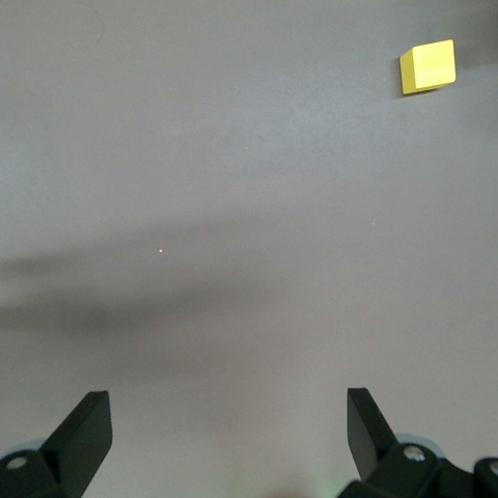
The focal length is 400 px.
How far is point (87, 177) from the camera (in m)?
0.570
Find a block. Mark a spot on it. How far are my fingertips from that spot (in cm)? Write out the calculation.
Where the fingertips would meet: at (229, 396), depth ≈ 16.4 cm
Block: at (429, 64), depth ≈ 49.1 cm
Forward = object depth − fingertip depth = 49.1 − 16.4 = 32.7 cm
Right of the fingertips ≈ 22.4 cm
Down from the fingertips ≈ -28.9 cm
Total distance = √(forward² + right² + down²) = √(32.7² + 22.4² + (-28.9)²) = 49.1 cm
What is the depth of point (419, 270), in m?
0.586
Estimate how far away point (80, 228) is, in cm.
58.4
